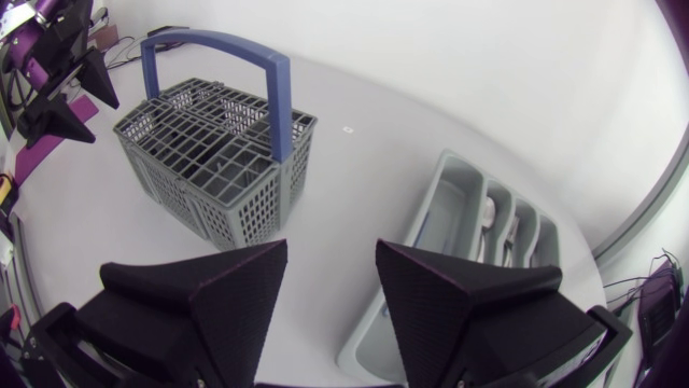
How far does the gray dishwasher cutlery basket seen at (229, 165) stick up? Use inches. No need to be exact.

I'd say 8 inches.

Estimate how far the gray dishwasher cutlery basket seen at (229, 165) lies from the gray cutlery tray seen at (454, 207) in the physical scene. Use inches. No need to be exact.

14 inches or so.

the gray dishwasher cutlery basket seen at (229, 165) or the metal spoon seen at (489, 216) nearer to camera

Looks like the gray dishwasher cutlery basket.

